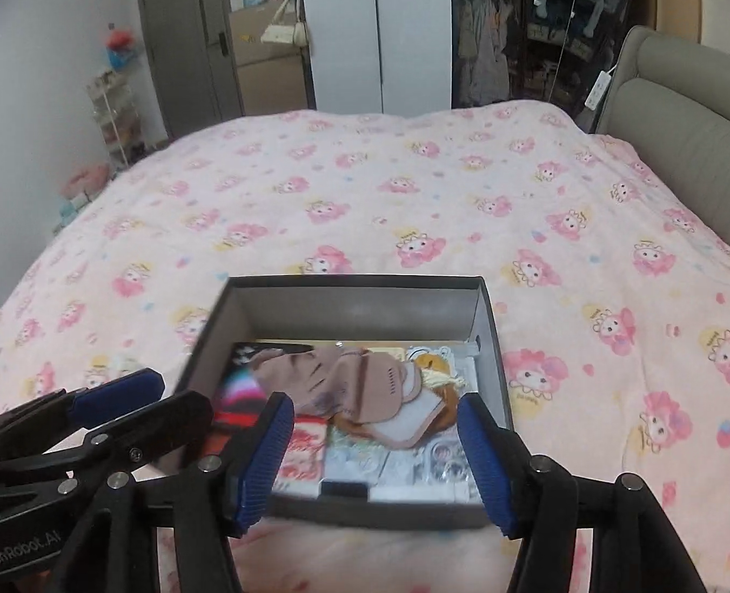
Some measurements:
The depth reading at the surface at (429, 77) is 1.49 m.
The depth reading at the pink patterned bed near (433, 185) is 0.68 m.
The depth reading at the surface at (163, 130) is 2.15 m.
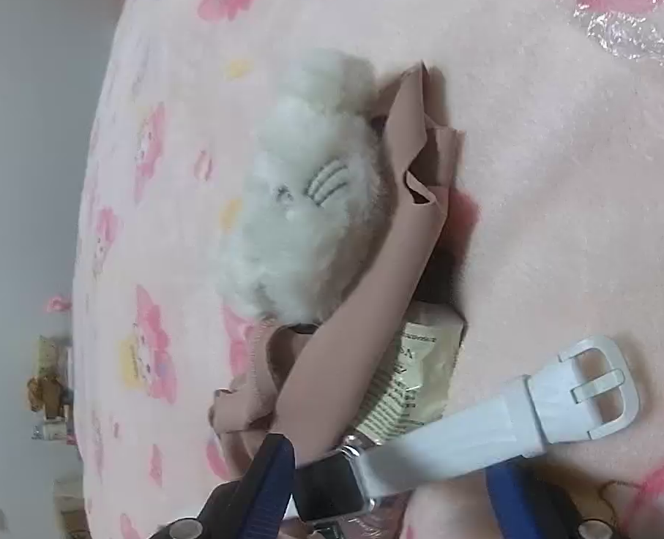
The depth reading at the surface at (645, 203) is 0.08 m.
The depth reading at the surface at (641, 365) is 0.08 m.
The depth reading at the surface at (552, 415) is 0.08 m.
